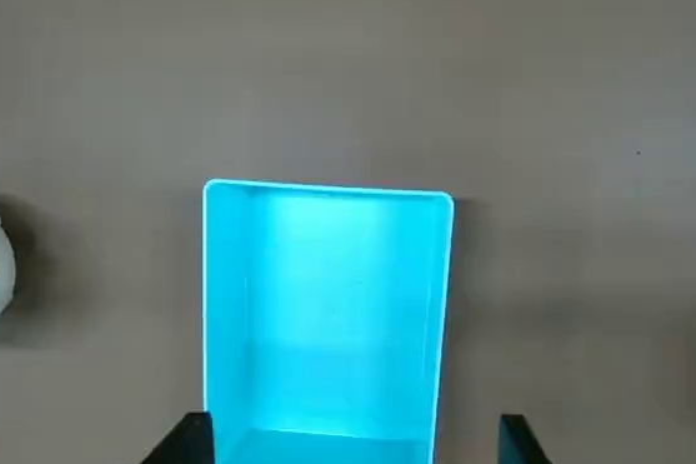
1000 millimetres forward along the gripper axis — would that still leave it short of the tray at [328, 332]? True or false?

false

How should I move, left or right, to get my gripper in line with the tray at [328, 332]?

left

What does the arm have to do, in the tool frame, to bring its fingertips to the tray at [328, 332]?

left by 67 millimetres; down by 84 millimetres; forward by 418 millimetres

